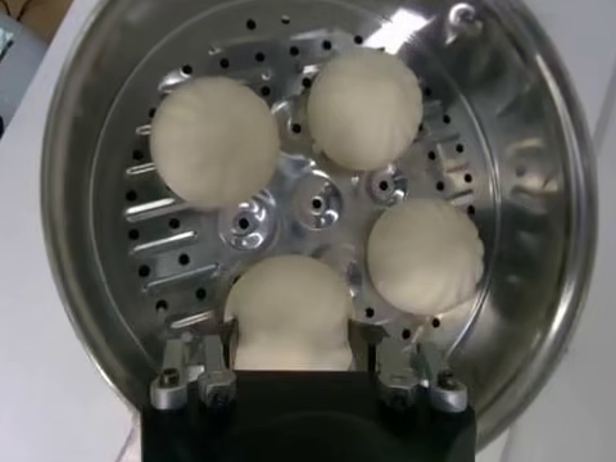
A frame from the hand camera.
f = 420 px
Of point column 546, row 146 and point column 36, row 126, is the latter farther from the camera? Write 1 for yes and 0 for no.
1
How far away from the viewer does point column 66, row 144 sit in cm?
18.1 centimeters.
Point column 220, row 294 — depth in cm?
25.7 centimeters.
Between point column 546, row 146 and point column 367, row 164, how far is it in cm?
10.8 centimeters.
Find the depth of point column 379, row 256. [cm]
26.8 centimeters.
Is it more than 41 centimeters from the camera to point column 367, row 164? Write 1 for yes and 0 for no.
0
